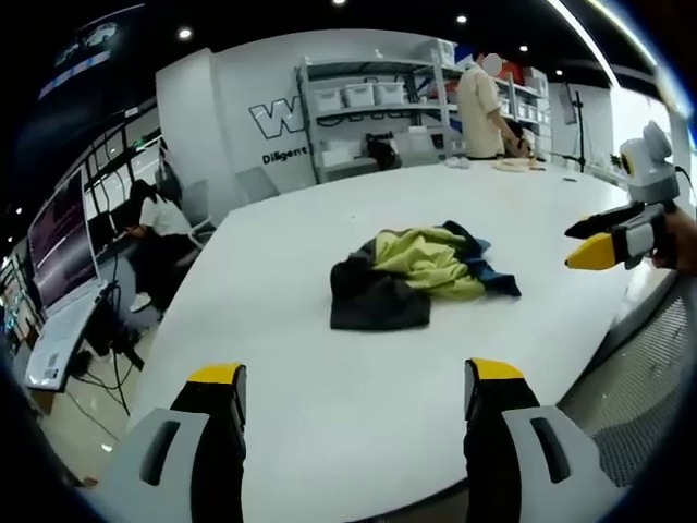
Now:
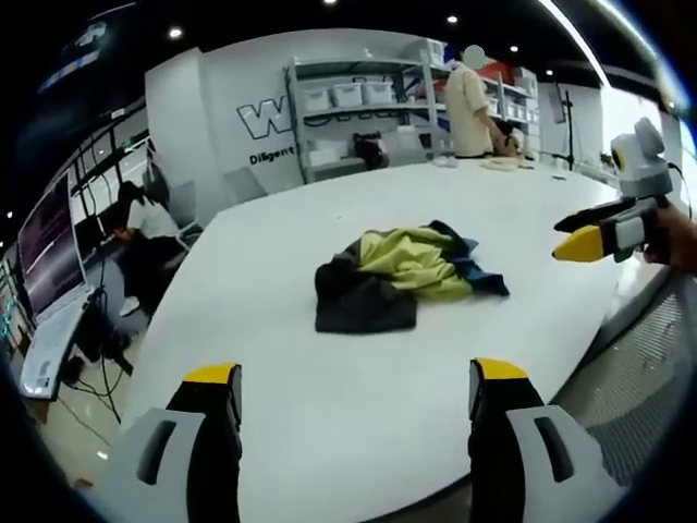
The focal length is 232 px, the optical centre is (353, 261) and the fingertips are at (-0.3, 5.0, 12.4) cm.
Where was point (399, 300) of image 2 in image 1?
[412, 299]
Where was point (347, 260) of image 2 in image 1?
[363, 259]
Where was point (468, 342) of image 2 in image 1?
[480, 342]
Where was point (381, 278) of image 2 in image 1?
[396, 277]
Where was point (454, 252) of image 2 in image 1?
[467, 252]
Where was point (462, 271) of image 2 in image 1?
[475, 272]
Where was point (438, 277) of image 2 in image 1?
[451, 277]
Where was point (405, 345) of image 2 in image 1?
[418, 344]
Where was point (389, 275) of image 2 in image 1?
[403, 273]
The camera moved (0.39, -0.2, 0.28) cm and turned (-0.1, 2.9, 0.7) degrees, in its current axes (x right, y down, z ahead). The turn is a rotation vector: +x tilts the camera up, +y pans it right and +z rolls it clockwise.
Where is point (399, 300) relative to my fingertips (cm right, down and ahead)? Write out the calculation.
In image 1: (412, 299)
Lens distortion: small
Corrected for the turn = (412, 299) rotated by (0.1, -2.9, -0.7) degrees = (400, 298)
Shift in y = 298 - 300 = -2 px, too small to triangulate
Depth ≈ 28.2 cm
Right of the camera ≈ 5.6 cm
Down from the camera ≈ 4.9 cm
From the fingertips = (right, down, depth) - fingertips = (5.6, 4.9, 28.2) - (-0.3, 5.0, 12.4) = (5.9, -0.1, 15.8) cm
Between the fingers? no
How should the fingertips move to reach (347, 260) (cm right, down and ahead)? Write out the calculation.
In image 1: (363, 259)
Lens distortion: small
Corrected for the turn = (363, 259) rotated by (0.1, -2.9, -0.7) degrees = (351, 259)
Shift in x = 351 - 347 = 4 px, too small to triangulate
Depth ≈ 30.1 cm
Right of the camera = (x - centre x) * depth / focal length = (347 - 353) * 30.1 / 232 = -0.8 cm
Down from the camera = (y - centre y) * depth / focal length = (260 - 261) * 30.1 / 232 = -0.1 cm
From the fingertips = (right, down, depth) - fingertips = (-0.8, -0.1, 30.1) - (-0.3, 5.0, 12.4) = (-0.5, -5.1, 17.7) cm
Between the fingers? no
